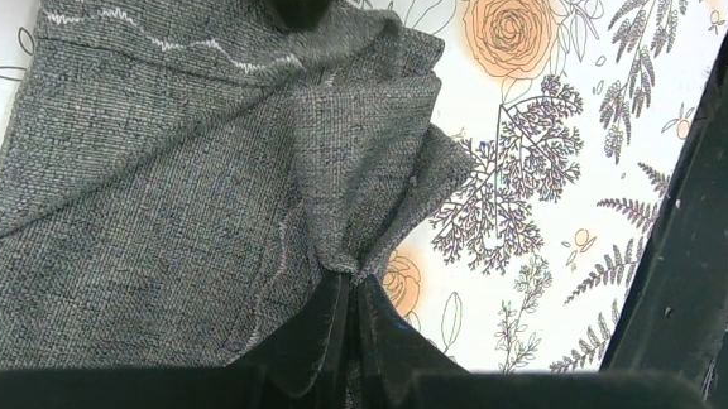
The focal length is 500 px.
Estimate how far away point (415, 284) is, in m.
0.178
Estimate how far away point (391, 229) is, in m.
0.141
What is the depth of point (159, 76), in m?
0.130
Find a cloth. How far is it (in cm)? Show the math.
Location: (200, 158)
Endpoints: (0, 152), (429, 123)
Span in pixels = sqrt((429 - 0)^2 + (152 - 123)^2) = 430 px
Physical span: about 11.0 cm
Depth = focal length * physical span / span in pixels = 500 * 11.0 / 430 = 12.8 cm
